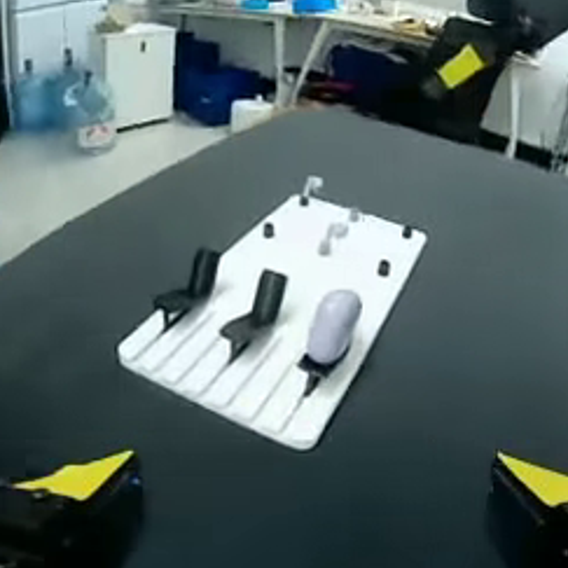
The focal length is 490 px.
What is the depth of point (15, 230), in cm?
184.0
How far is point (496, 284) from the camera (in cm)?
47.5
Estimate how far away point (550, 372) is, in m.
0.378
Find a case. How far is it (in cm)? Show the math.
Location: (335, 326)
Opposite edges: (318, 371), (345, 291)
Span in the image = sqrt((345 - 318)**2 + (371 - 291)**2) = 84 px
Physical span ~ 5.5 cm
Distance from the camera = focal length * physical span / span in the image = 490 * 5.5 / 84 = 32.1 cm
